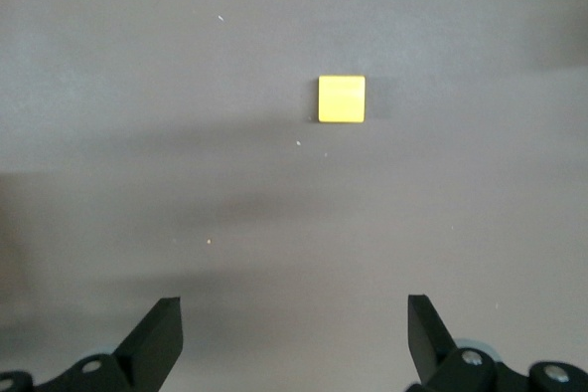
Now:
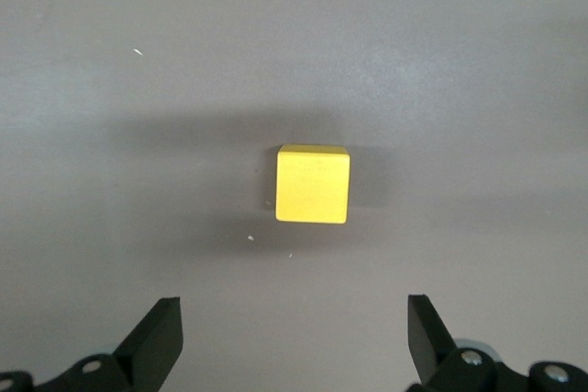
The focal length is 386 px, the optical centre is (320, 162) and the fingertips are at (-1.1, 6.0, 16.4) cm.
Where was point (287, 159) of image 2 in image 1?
[325, 80]
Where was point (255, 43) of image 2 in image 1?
[298, 9]
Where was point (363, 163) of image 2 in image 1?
[373, 88]
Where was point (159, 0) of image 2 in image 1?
out of view
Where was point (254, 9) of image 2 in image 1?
out of view
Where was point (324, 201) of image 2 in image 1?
[349, 107]
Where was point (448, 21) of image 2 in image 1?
out of view
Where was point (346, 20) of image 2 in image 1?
out of view
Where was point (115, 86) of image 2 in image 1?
[205, 41]
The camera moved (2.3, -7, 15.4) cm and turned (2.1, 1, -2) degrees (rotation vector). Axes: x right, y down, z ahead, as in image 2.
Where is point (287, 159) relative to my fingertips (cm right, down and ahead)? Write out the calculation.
Same point in image 1: (325, 80)
Lens distortion: small
Corrected for the turn = (325, 80) rotated by (-2.1, -1, 2) degrees = (321, 95)
Shift in y = 95 − 159 = -64 px
Pixels from centre = 95 − 162 = -67 px
Depth = (focal length × move down − pixels from centre × move ahead) ÷ shift = (386 × (-7) − (-67) × 15.4) ÷ (-64) = (-2702 − (-1031.8)) ÷ (-64) = -1670.2 ÷ (-64) = 26.1 cm
Right of the camera = (x − centre x) × depth ÷ focal length = (287 − 320) × 26.1 ÷ 386 = -2.2 cm
Down from the camera = (y − centre y) × depth ÷ focal length = (159 − 162) × 26.1 ÷ 386 = -0.2 cm
From the fingertips = (right, down, depth) − fingertips = (-2.2, -0.2, 26.1) − (-1.1, 6.0, 16.4) = (-1.1, -6.2, 9.7) cm
Between the fingers? no
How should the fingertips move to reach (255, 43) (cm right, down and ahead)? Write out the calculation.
Same point in image 1: (298, 9)
Lens distortion: small
Corrected for the turn = (298, 9) rotated by (-2.1, -1, 2) degrees = (297, 24)
Shift in x = 297 − 255 = 42 px
Pixels from centre = 297 − 320 = -23 px
Depth = (focal length × move right − pixels from centre × move ahead) ÷ shift = (386 × 2.3 − (-23) × 15.4) ÷ 42 = (887.8 − (-354.2)) ÷ 42 = 1242 ÷ 42 = 29.6 cm
Right of the camera = (x − centre x) × depth ÷ focal length = (255 − 320) × 29.6 ÷ 386 = -5.0 cm
Down from the camera = (y − centre y) × depth ÷ focal length = (43 − 162) × 29.6 ÷ 386 = -9.1 cm
From the fingertips = (right, down, depth) − fingertips = (-5.0, -9.1, 29.6) − (-1.1, 6.0, 16.4) = (-3.9, -15.1, 13.2) cm
Between the fingers? no
